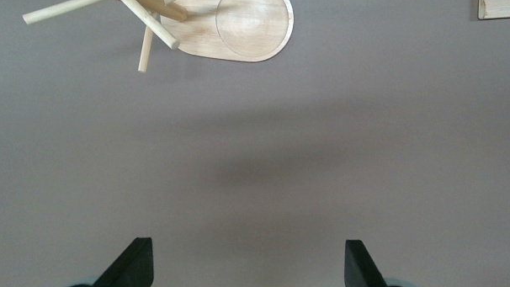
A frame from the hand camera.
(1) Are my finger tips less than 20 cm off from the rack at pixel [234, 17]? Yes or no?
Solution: no
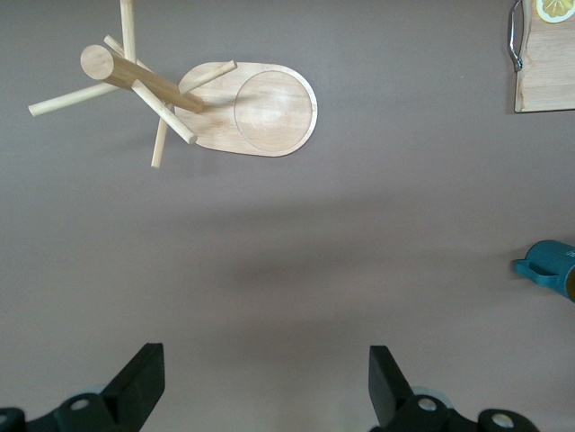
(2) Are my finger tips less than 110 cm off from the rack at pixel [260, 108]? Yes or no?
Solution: yes
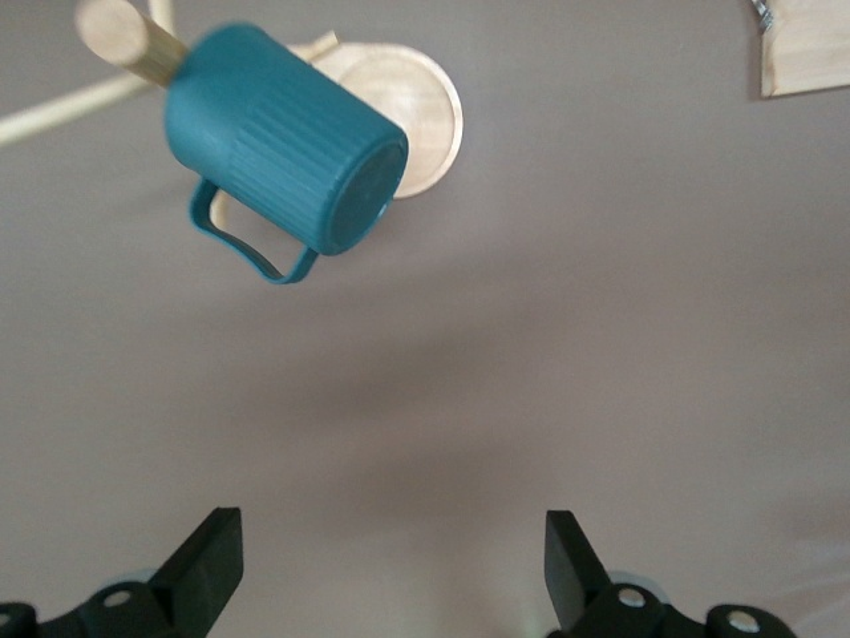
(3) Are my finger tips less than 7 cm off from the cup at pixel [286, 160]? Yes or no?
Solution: no
